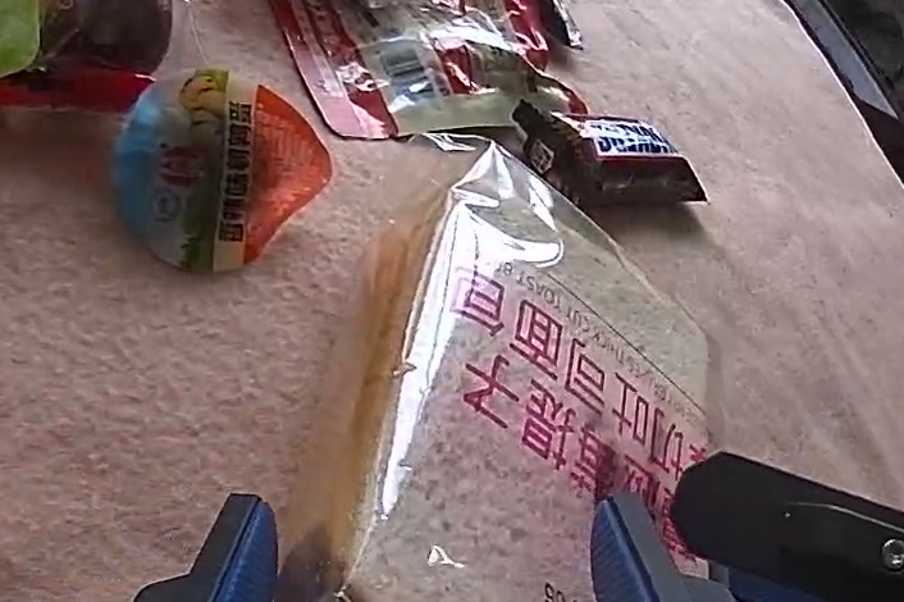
Q1. Suppose the picture is drawn on a screen starting at its top row. Which shows up first, the round jelly cup @ (214, 169) or the bread @ (515, 457)?
A1. the round jelly cup

Q2. Which would a vertical shutter slit moving right-to-left across the frame expose last, the round jelly cup @ (214, 169) or the bread @ (515, 457)?
A2. the round jelly cup

Q3. Which is nearer to bumping into the bottom border of the picture: the round jelly cup @ (214, 169) or the bread @ (515, 457)?
A3. the bread

Q4. A mislabeled point sits on the round jelly cup @ (214, 169) although it was supposed to mark the bread @ (515, 457). Is the mistake an offset to the left or right?
A4. left

